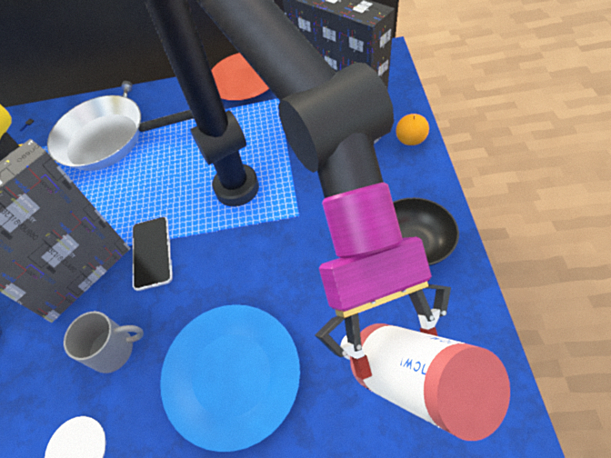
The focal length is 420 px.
Query: For this image, is the phone at (151, 253) less than 57 centimeters away from the camera?
Result: no
Query: how far apart point (216, 154) and the phone at (151, 253)
(in cm) A rough figure will do.
Result: 25 centimeters
Query: Tell me the distance between the camera and the mug at (95, 336). (in cm) A rough figure will do.
Result: 73 centimeters
Query: Which one is more in the foreground, the box at (25, 233) or the bottle at (436, 379)?
Result: the bottle
Query: Which is further off, point (60, 125) or point (216, 154)?
Result: point (60, 125)
Query: What's the range from the camera to point (493, 455)? (in cm) A rough figure will do.
Result: 60 centimeters
Query: Compute the depth of point (427, 79) in camera coordinates. (in cm) A rough figure will do.
Result: 240 centimeters
Query: Say which is more distant from the camera: point (407, 42) or point (205, 401).
Result: point (407, 42)
